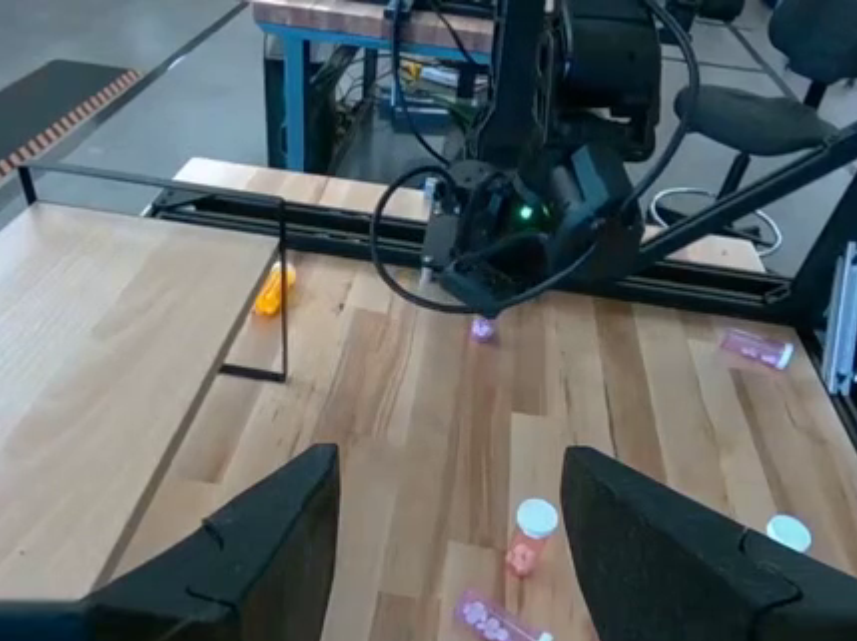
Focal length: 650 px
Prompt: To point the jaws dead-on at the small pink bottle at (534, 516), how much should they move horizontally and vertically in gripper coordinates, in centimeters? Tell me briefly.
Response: Move the gripper 7.6 cm right and 18.7 cm down.

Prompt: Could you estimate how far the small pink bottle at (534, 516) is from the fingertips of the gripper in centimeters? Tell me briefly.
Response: I estimate 34.1 cm.

